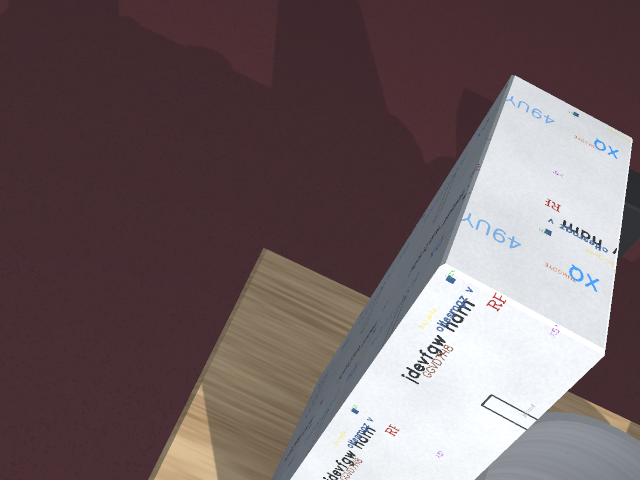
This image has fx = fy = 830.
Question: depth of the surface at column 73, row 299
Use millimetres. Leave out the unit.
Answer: 1450

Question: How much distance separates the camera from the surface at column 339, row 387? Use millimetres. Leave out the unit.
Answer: 245

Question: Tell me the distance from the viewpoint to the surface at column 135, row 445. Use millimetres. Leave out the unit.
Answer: 1312

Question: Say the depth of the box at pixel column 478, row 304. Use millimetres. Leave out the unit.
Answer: 176

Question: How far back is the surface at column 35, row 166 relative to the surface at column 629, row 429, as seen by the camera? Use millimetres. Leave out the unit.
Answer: 1224

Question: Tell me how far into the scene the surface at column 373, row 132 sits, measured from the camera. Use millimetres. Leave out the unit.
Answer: 2068

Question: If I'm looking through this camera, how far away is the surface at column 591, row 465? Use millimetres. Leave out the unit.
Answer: 270

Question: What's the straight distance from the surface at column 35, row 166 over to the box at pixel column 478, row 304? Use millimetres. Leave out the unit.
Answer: 1567

